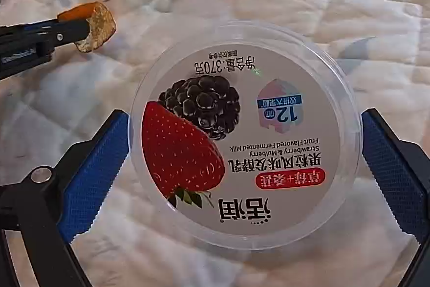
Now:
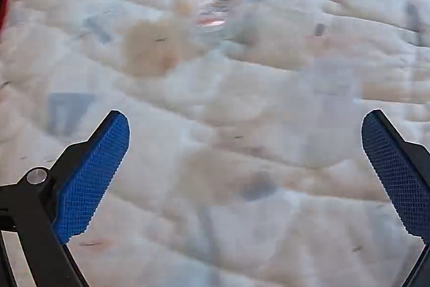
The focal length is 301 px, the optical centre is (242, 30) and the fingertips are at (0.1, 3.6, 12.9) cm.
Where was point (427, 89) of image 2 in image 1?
[336, 30]
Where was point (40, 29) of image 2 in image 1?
[20, 2]
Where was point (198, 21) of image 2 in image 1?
out of view
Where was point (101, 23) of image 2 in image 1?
out of view
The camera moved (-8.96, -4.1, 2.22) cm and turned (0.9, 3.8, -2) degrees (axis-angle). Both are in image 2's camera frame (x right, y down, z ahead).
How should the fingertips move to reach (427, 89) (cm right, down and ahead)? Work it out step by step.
In image 1: (336, 30)
Lens distortion: too large to triangulate
Estimated depth ~ 19.9 cm
Right of the camera ~ 14.4 cm
Down from the camera ~ 4.6 cm
From the fingertips = (right, down, depth) - fingertips = (14.4, 4.6, 19.9) - (0.1, 3.6, 12.9) = (14.3, 1.0, 7.0) cm
If I closed now, would that point be between the fingertips? no
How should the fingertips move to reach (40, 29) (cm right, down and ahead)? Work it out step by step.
In image 1: (20, 2)
Lens distortion: too large to triangulate
Estimated depth ~ 27.2 cm
Right of the camera ~ -21.8 cm
Down from the camera ~ -0.1 cm
From the fingertips = (right, down, depth) - fingertips = (-21.8, -0.1, 27.2) - (0.1, 3.6, 12.9) = (-21.9, -3.7, 14.3) cm
If I closed now, would that point be between the fingertips? no
